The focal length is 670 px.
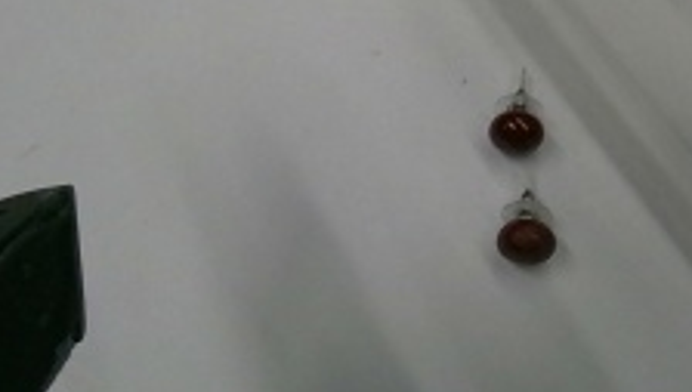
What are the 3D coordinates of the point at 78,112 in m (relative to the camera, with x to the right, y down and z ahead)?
(-0.068, -0.021, 0.169)

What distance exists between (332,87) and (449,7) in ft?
0.11

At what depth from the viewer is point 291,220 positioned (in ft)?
0.50

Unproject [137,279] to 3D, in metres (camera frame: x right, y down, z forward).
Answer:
(-0.048, 0.019, 0.153)

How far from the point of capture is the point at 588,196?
143mm

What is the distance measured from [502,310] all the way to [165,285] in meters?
0.07

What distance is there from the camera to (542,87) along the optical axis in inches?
5.99

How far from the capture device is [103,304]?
15.3 cm

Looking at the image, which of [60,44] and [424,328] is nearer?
[424,328]

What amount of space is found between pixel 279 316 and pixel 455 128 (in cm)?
5.7

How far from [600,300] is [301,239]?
64mm

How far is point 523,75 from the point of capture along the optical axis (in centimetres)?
15.3

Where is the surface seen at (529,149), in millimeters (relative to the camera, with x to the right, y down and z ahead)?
(39, -10, 143)

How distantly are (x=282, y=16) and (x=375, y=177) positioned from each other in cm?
5.0

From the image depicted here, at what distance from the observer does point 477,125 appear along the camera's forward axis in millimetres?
152

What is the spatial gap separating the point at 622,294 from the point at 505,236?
2.6 centimetres

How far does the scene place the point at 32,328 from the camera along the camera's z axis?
7.4 cm

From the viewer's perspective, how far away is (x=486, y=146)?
0.15 meters

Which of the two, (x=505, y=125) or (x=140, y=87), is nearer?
(x=505, y=125)

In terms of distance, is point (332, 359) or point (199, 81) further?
point (199, 81)

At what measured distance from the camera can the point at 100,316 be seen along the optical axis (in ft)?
0.50
